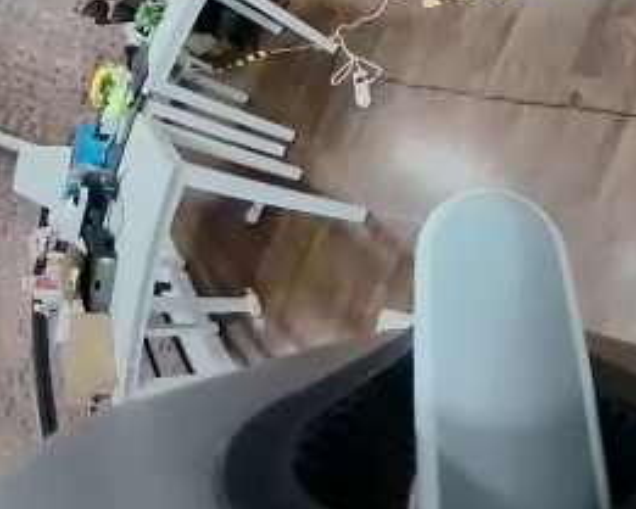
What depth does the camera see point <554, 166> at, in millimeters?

About 893 millimeters from the camera.

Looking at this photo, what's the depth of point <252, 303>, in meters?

2.016 meters, roughly.

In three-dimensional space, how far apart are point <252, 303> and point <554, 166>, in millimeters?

Approximately 1581 millimeters.

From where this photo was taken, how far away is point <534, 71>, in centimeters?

That's 93.2 centimeters.

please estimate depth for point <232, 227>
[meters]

Estimated at 2.328 meters.

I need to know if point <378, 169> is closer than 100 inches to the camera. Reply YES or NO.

YES.

